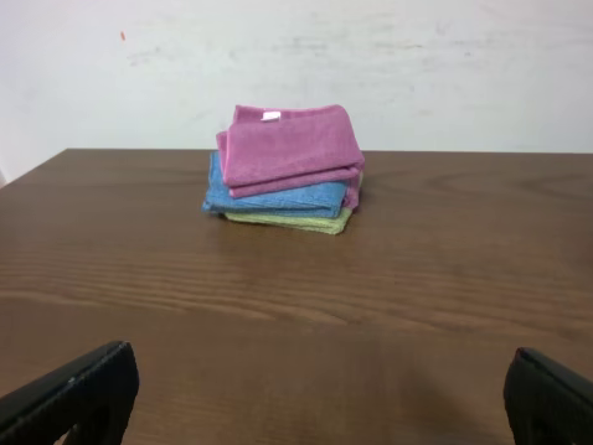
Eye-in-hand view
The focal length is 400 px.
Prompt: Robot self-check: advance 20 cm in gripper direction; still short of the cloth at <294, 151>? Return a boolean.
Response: True

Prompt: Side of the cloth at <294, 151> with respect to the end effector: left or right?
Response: Left

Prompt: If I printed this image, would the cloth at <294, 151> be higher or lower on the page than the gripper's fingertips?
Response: Higher

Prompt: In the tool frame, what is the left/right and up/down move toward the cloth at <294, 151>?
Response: Left by 2.4 cm, then down by 4.5 cm

